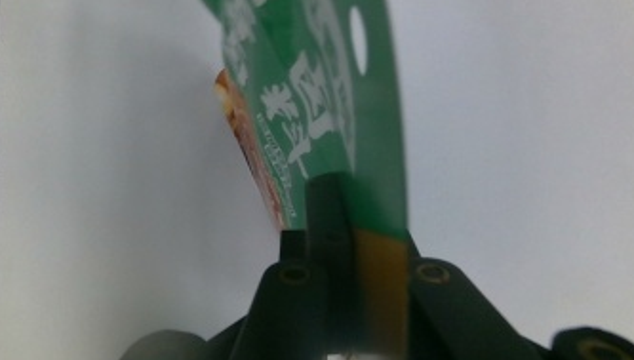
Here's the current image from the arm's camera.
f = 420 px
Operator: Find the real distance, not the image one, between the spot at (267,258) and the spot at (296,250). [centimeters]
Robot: 17 centimeters
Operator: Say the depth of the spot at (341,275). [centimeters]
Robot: 8 centimeters
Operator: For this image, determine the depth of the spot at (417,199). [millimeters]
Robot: 264 millimeters
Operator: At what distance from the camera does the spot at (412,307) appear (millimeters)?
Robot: 68 millimeters
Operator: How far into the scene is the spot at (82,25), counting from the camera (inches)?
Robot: 10 inches
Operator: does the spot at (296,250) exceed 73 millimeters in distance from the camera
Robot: yes
